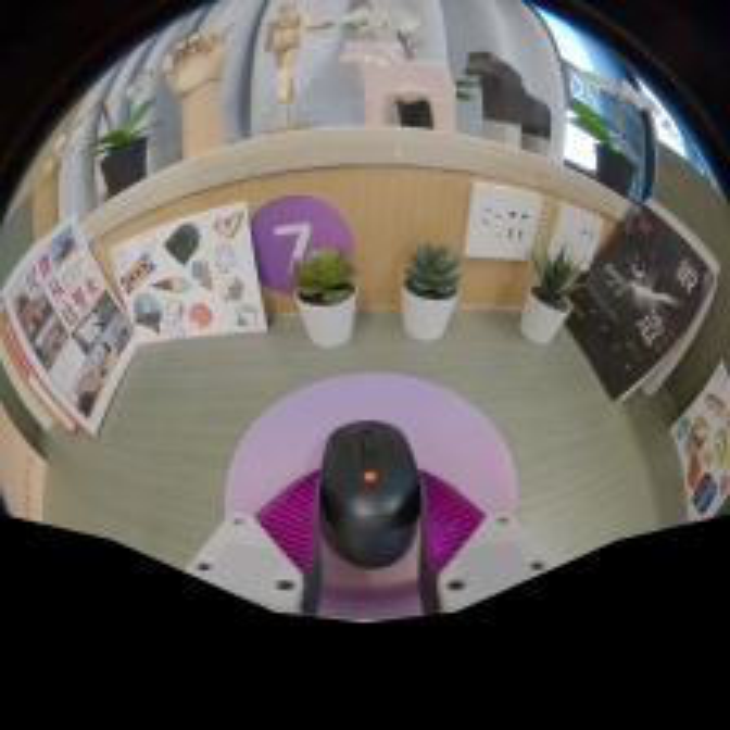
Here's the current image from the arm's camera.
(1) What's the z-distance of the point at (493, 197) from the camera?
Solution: About 23.5 centimeters
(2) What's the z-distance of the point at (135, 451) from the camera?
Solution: About 20.7 centimeters
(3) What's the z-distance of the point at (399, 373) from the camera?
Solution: About 27.6 centimeters
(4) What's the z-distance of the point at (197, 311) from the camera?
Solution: About 29.6 centimeters
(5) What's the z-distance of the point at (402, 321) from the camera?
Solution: About 32.9 centimeters
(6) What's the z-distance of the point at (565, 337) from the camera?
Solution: About 31.4 centimeters
